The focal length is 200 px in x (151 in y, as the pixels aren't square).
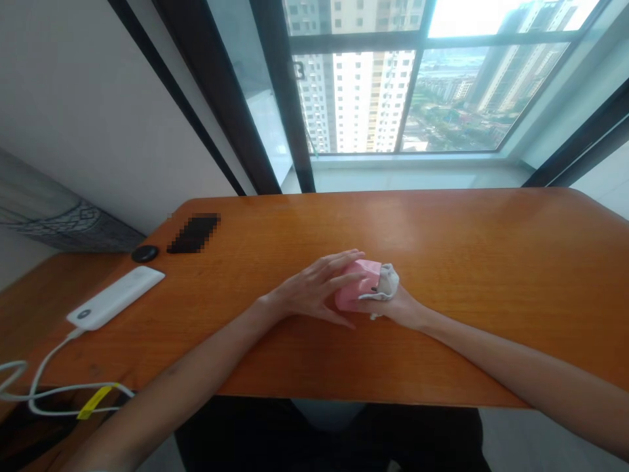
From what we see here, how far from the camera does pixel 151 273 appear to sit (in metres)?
0.484

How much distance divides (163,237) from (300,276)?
0.457 metres

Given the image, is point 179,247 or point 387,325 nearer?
point 387,325

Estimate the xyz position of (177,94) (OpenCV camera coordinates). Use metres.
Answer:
(-0.280, -0.387, 0.448)

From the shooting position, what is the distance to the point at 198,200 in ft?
2.397

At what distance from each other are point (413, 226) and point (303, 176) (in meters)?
0.464

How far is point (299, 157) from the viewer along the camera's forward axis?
2.170 feet

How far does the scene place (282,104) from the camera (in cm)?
54.3

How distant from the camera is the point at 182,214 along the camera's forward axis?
2.184ft

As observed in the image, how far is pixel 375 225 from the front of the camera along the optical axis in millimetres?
497

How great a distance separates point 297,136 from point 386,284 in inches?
23.81

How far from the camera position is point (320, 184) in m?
2.199

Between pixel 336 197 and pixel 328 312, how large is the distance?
461 millimetres

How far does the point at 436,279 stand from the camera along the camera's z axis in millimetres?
369

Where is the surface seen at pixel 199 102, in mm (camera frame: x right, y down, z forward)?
(-260, -406, 492)

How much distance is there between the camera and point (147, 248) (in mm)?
571

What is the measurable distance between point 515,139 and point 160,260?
2.677 meters

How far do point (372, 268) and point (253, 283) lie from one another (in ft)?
0.853

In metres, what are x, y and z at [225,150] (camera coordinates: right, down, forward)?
(-0.244, -0.317, 0.592)
